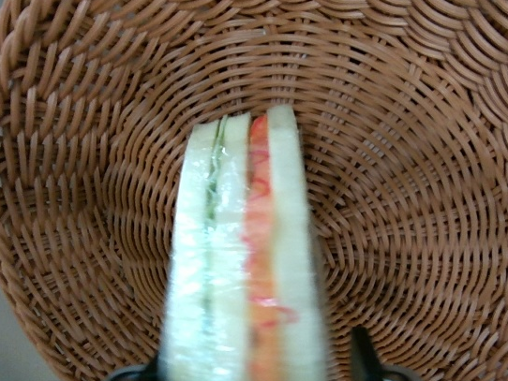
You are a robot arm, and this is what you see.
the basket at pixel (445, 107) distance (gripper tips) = 13 centimeters
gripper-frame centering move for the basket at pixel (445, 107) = 7 centimeters right, 10 centimeters up
